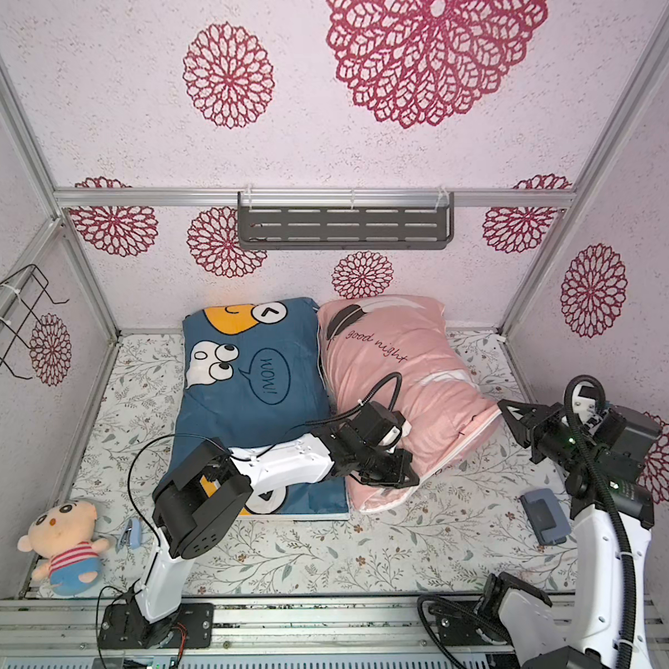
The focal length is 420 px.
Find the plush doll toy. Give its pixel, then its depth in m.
(63, 533), 0.780 m
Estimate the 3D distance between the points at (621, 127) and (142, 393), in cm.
121.2
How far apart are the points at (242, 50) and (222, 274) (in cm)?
51.3
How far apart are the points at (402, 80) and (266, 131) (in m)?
0.278
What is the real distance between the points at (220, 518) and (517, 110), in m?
0.936
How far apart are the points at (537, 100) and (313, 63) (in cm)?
44.7
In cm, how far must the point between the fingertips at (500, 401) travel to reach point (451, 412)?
9.1
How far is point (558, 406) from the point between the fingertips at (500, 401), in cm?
11.0
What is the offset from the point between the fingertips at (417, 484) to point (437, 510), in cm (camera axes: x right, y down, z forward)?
6.4, 7.8, 7.3
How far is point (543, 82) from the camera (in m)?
0.792
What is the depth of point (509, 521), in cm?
88.5
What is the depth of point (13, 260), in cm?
84.0
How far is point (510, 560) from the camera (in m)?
0.833
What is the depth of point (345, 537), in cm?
86.6
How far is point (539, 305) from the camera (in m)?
1.139
